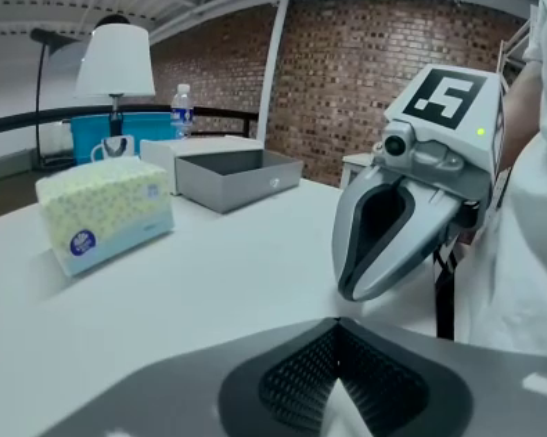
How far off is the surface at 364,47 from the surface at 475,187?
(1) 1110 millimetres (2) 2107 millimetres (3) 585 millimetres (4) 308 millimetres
2

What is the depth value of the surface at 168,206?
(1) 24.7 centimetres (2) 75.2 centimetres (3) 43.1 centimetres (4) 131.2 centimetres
1

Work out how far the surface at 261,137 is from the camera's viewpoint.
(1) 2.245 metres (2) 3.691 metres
1

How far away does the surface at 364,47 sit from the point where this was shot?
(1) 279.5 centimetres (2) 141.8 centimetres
2

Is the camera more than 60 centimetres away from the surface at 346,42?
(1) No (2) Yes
2

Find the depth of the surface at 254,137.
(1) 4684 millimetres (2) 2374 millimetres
2

